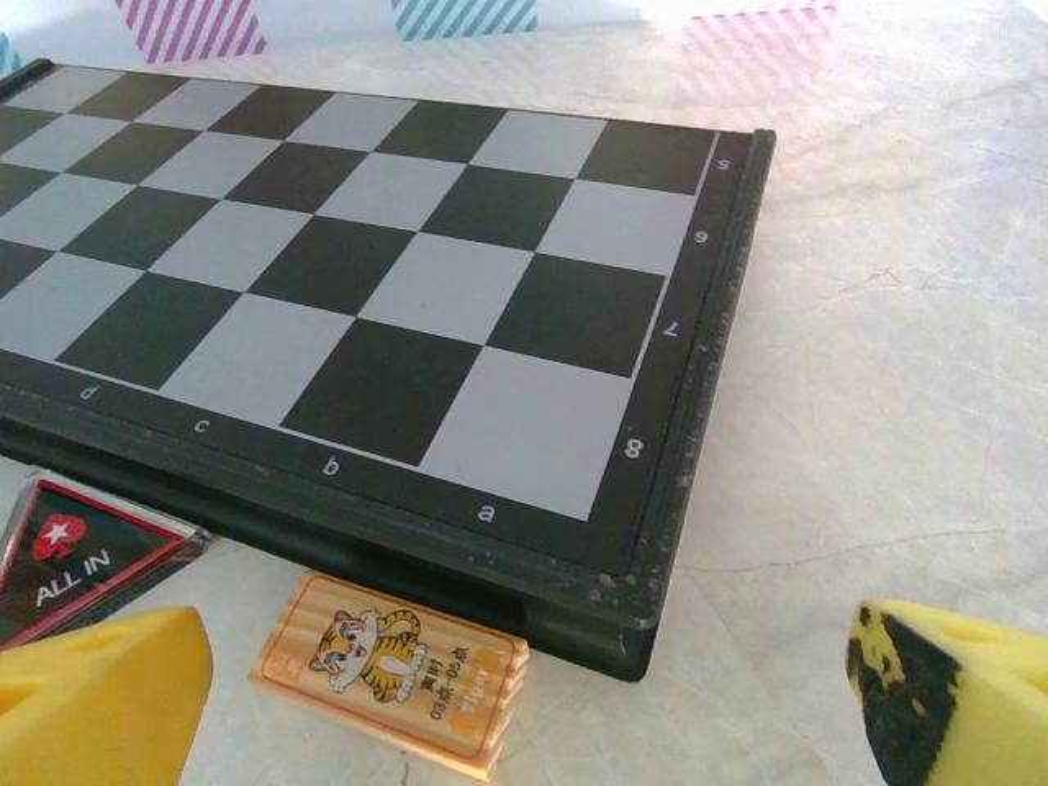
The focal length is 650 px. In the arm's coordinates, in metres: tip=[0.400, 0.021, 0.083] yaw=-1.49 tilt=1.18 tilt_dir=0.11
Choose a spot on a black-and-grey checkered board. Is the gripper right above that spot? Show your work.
Black-and-grey checkered board: pixel (362, 279)
Spot straight below the gripper: (547, 750)
Error right in the image ≈ -0.050 m
Error up in the image ≈ 0.118 m
Image right, in the arm's axes = (cos(yaw), sin(yaw)) = (cos(-1.49), sin(-1.49)) = (0.081, -0.997)
Image up, in the arm's axes = (-sin(yaw), cos(yaw)) = (0.997, 0.081)
Move = error right · image right + error up · image up = -0.050 · (0.081, -0.997) + 0.118 · (0.997, 0.081) = (0.114, 0.059) m
New position = tip + move = (0.400, 0.021) + (0.114, 0.059) = (0.514, 0.080) m
Distance to move = √(0.114² + 0.059²) = 0.128 m
Lined up (within 0.02 m)? 0.128 ≥ 0.02, so no
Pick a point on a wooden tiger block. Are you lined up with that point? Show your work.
Wooden tiger block: pixel (395, 672)
Spot straight below the gripper: (547, 750)
Error right in the image ≈ -0.034 m
Error up in the image ≈ 0.014 m
Image right, in the arm's axes = (cos(yaw), sin(yaw)) = (cos(-1.49), sin(-1.49)) = (0.081, -0.997)
Image up, in the arm's axes = (-sin(yaw), cos(yaw)) = (0.997, 0.081)
Move = error right · image right + error up · image up = -0.034 · (0.081, -0.997) + 0.014 · (0.997, 0.081) = (0.011, 0.035) m
New position = tip + move = (0.400, 0.021) + (0.011, 0.035) = (0.411, 0.056) m
Distance to move = √(0.011² + 0.035²) = 0.037 m
Lined up (within 0.02 m)? 0.037 ≥ 0.02, so no
